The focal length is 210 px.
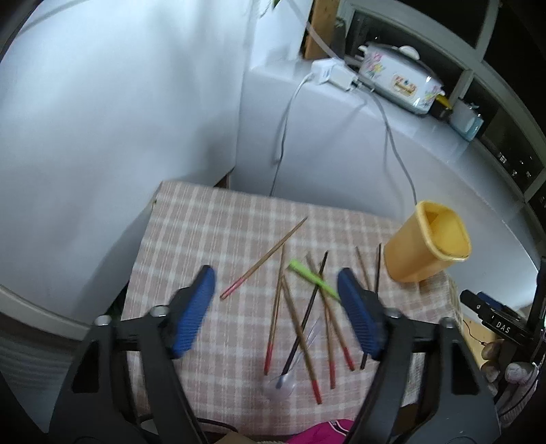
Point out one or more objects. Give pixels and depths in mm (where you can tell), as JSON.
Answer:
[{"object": "white appliance", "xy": [102, 137], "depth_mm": 196}, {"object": "yellow plastic cup", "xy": [427, 241], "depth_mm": 257}, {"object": "clear spoon", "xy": [282, 384]}, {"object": "pink checked cloth", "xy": [191, 232], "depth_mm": 326}, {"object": "flowered cooker", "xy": [396, 79], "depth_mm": 390}, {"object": "green plastic spoon", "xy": [312, 277], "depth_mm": 316}]

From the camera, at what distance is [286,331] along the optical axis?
0.890 ft

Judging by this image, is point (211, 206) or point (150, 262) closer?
point (150, 262)

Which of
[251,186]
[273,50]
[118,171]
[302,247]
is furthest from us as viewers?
[251,186]

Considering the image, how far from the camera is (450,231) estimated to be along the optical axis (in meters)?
0.32

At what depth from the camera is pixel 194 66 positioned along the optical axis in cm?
26.5

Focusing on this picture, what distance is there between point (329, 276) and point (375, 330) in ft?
0.92

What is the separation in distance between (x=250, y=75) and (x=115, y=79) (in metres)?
0.31

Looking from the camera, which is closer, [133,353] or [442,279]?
[133,353]

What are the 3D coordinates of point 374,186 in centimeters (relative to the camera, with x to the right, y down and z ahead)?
(24.1, -7.7, 45.5)

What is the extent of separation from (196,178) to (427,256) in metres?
0.50

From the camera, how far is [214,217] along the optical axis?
351 millimetres

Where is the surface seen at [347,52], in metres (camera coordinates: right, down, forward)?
(0.374, -0.826, 0.759)

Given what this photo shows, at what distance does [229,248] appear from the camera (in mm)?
327

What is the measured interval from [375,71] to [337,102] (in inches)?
9.23

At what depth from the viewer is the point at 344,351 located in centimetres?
26.4

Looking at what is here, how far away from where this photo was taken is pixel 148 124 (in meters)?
0.26

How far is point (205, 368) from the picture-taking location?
8.59 inches
